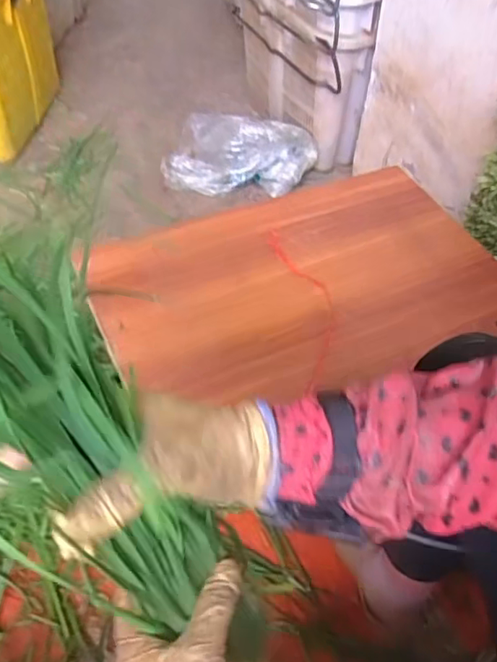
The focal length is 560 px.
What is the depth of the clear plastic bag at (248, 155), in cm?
130.6
